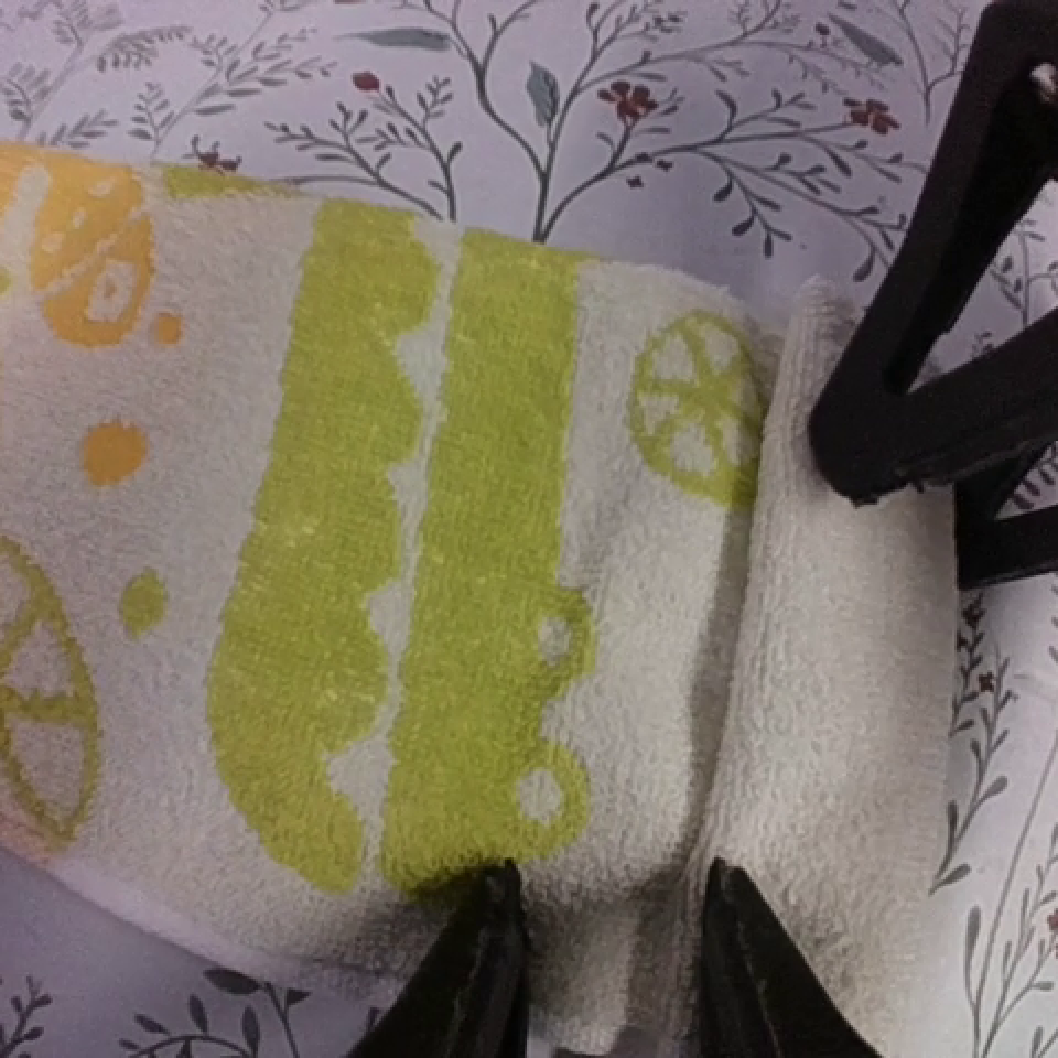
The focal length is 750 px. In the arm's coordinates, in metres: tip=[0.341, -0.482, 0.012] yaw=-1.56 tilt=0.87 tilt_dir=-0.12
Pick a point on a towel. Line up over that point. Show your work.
Towel: pixel (375, 552)
Where the gripper would land: (613, 898)
Offset right in the picture ≈ -0.034 m
Offset up in the picture ≈ 0.047 m
Picture right, in the arm's axes = (cos(yaw), sin(yaw)) = (cos(-1.56), sin(-1.56)) = (0.011, -1.000)
Picture up, in the arm's axes = (-sin(yaw), cos(yaw)) = (1.000, 0.011)
Move = offset right × picture right + offset up × picture up = -0.034 × (0.011, -1.000) + 0.047 × (1.000, 0.011) = (0.047, 0.035) m
Target = tip + move = (0.341, -0.482) + (0.047, 0.035) = (0.388, -0.447) m
Length of the move = √(0.047² + 0.035²) = 0.059 m
Lined up to begin with (within 0.02 m)? 0.059 ≥ 0.02, so no
